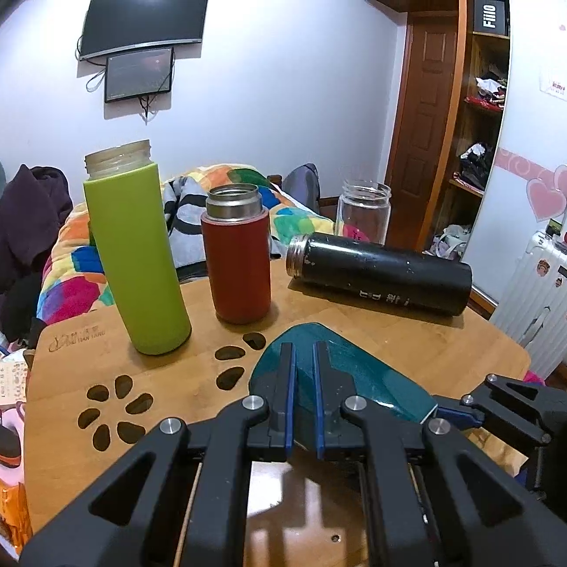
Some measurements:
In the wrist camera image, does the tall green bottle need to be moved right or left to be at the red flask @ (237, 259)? right
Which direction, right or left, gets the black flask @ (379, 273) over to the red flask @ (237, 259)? left
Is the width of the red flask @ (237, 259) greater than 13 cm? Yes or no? No
